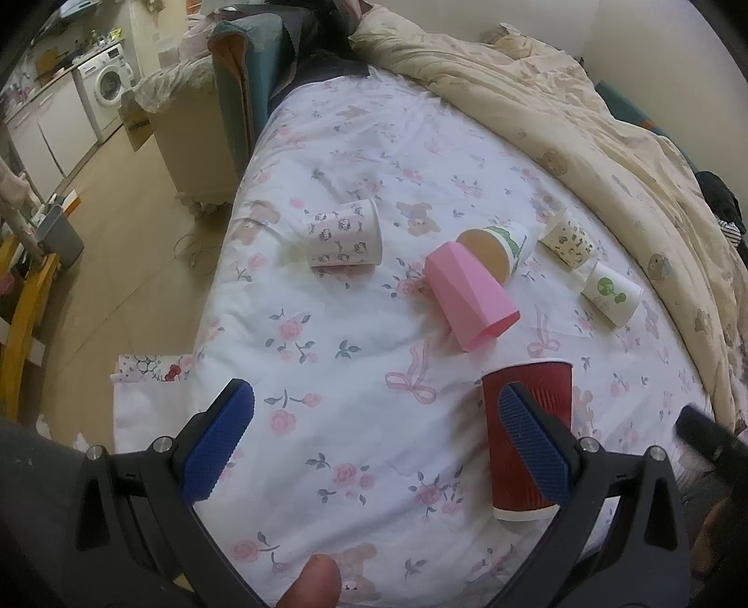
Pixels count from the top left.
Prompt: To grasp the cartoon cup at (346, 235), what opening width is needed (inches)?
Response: 2.7

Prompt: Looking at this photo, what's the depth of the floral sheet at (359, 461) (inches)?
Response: 7.9

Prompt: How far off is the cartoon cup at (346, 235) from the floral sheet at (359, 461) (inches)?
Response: 7.7

